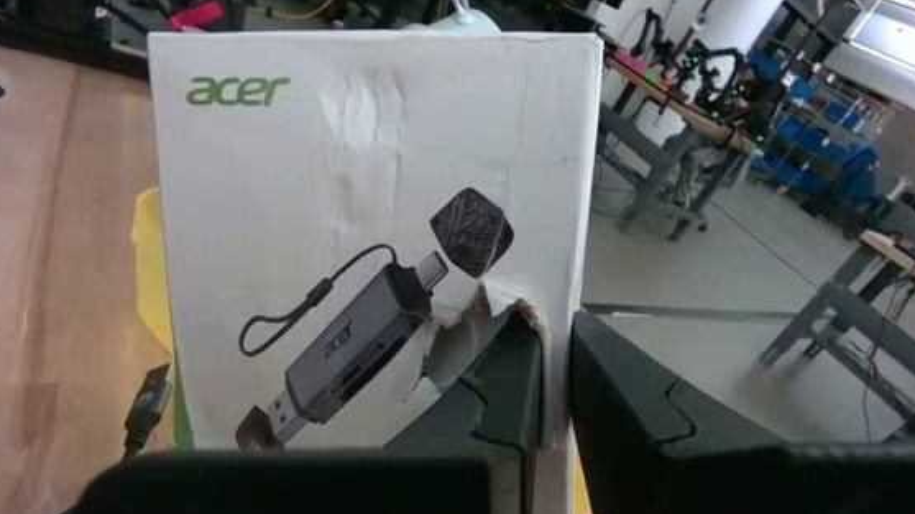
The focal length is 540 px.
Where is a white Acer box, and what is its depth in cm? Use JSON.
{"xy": [352, 140], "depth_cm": 9.6}
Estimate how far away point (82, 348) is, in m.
0.25
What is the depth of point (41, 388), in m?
0.23
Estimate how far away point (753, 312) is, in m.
3.19
